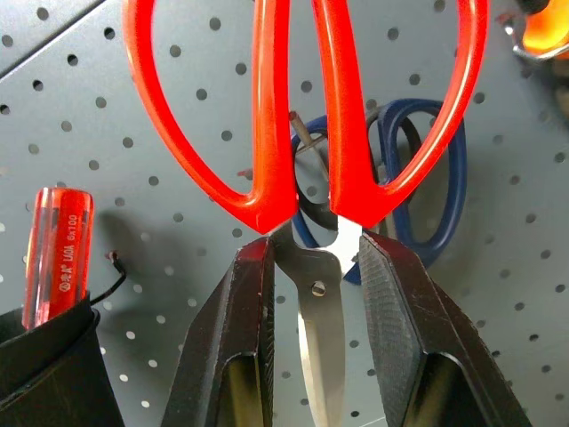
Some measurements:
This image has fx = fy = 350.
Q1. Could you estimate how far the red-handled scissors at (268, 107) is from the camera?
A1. about 9.2 centimetres

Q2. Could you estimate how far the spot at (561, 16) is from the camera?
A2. about 14.1 centimetres

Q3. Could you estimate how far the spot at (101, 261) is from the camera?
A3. about 22.0 centimetres

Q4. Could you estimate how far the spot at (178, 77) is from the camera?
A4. about 19.0 centimetres

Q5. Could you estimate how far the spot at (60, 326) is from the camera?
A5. about 15.2 centimetres

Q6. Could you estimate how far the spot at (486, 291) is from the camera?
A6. about 21.1 centimetres

